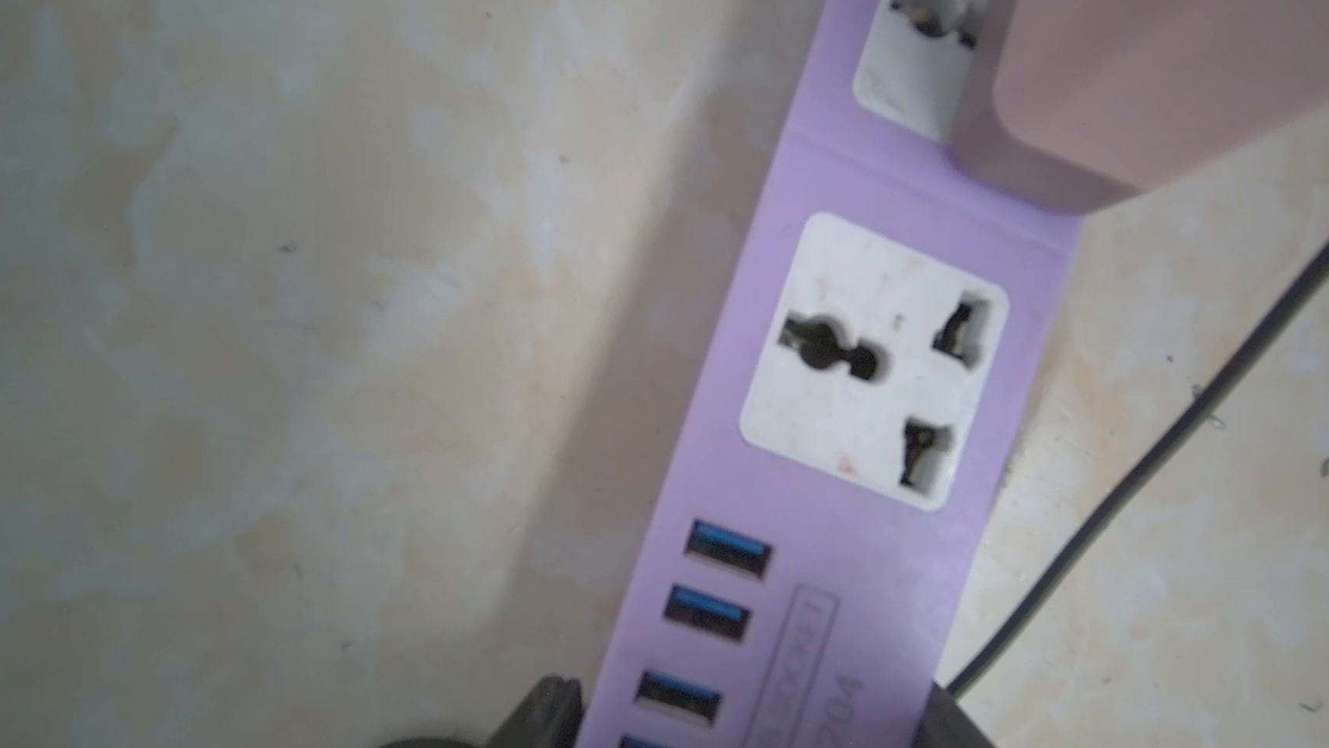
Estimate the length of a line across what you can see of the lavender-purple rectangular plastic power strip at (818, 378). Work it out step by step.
Physical span ≈ 4.6 cm
Endpoints: (711, 342), (1013, 444)
Span in pixels = √((1013 - 711)² + (444 - 342)²) = 319 px
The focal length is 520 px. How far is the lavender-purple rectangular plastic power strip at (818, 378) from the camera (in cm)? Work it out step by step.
Depth = focal length · physical span / span in pixels = 520 · 4.6 / 319 = 7.5 cm
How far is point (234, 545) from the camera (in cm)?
9.0
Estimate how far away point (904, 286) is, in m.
0.073
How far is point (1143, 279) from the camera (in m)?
0.106
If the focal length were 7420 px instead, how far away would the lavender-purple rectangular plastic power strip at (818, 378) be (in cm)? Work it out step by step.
Depth = focal length · physical span / span in pixels = 7420 · 4.6 / 319 = 107.0 cm
